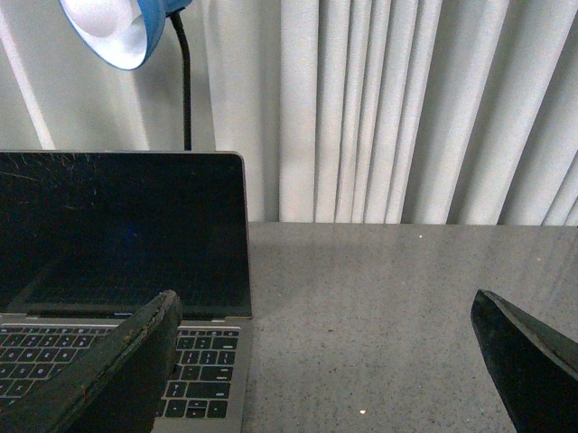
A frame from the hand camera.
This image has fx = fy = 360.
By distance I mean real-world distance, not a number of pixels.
[request] Calculate the distance from point (x=146, y=125) to point (x=27, y=65).
[reply] 16.8 centimeters
[request] Could you estimate how much farther point (x=146, y=125) is from the camera than point (x=353, y=43)?
[reply] 7.7 centimeters
[request] From the camera's point of view, which is nearer: point (x=392, y=114) or point (x=527, y=382)?
[reply] Point (x=527, y=382)
[request] Tell me the distance between the camera and point (x=174, y=234).
[reply] 36.3 centimeters
[request] Point (x=494, y=38) to point (x=392, y=114), how far?
[reply] 15.4 centimeters
[request] How far is point (x=27, y=65) from me, looking through this camera?
[reply] 48.7 centimeters
[request] Is point (x=494, y=38) nearer than 72 centimeters to the camera or not?
[reply] Yes
[request] Estimate, in the real 3D scene, the distance from point (x=353, y=43) to point (x=527, y=382).
[reply] 46.5 centimeters
